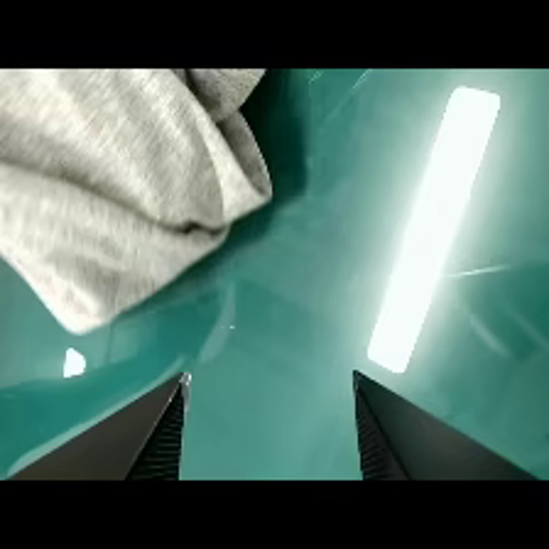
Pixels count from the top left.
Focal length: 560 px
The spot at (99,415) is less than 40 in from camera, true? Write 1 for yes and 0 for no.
1
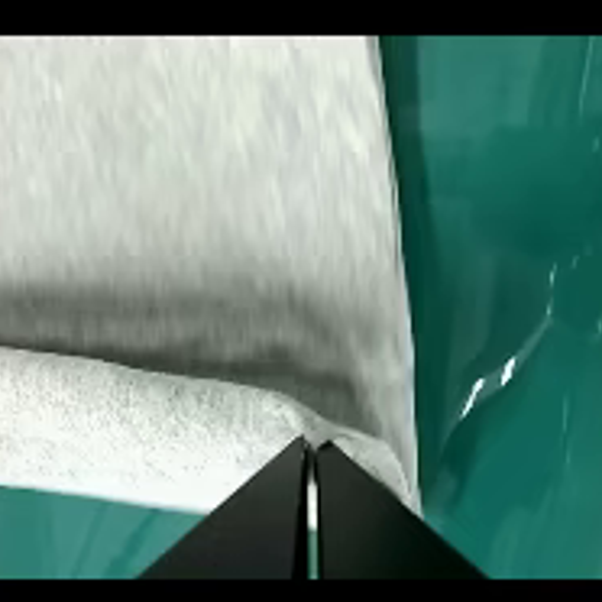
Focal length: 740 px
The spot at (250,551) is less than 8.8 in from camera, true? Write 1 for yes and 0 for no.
1
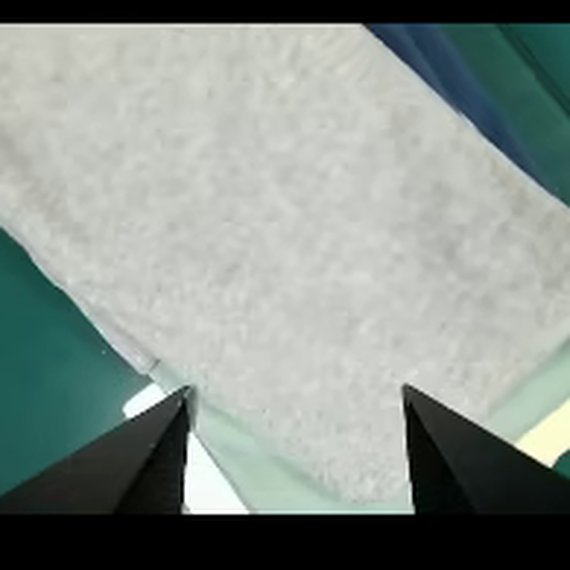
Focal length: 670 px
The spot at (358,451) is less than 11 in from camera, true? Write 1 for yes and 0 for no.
0
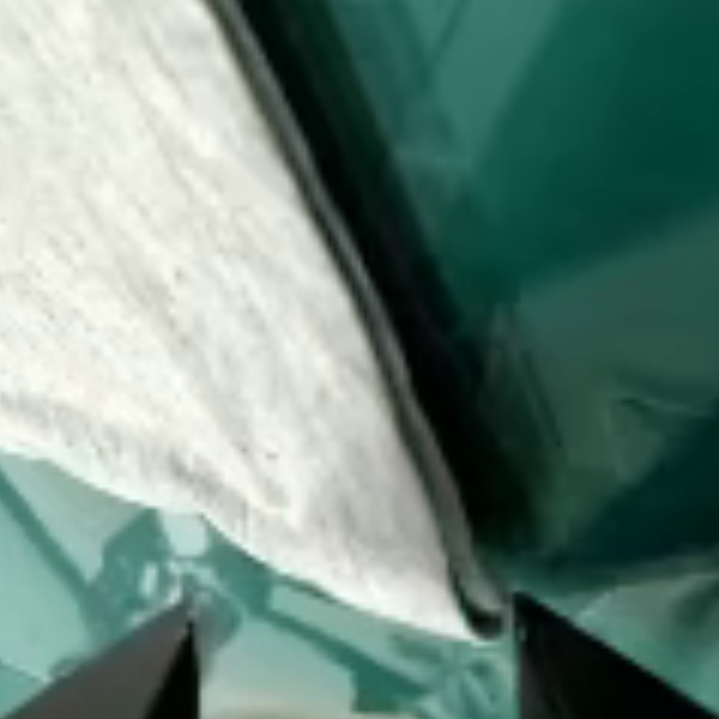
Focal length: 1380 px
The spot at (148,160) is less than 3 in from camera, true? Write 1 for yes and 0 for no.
0
